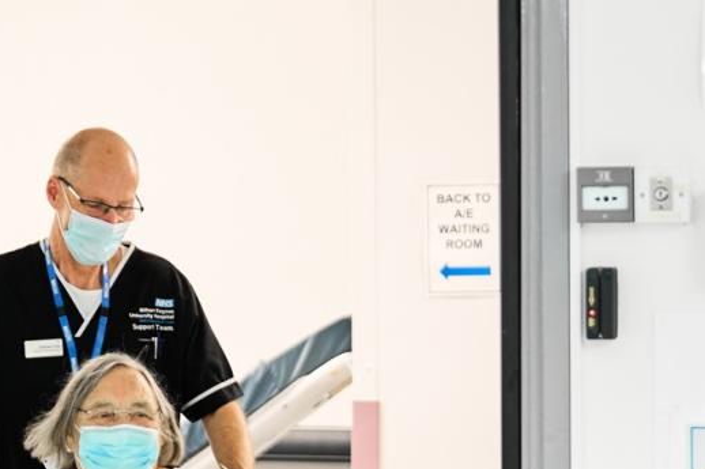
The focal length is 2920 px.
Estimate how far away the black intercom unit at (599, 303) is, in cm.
507.0
